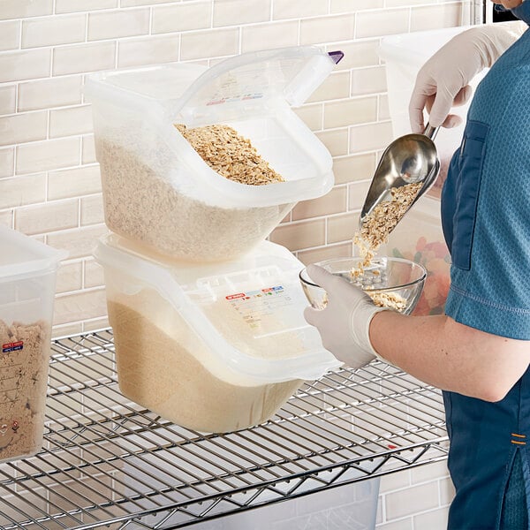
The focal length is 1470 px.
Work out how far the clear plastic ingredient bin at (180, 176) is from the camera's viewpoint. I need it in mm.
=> 2023 mm
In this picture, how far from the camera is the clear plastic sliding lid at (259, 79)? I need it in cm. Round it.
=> 205 cm
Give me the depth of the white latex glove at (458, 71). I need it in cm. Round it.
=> 220 cm
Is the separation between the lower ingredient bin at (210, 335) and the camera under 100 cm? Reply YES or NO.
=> NO
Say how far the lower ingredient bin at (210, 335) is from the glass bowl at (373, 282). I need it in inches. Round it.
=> 10 in
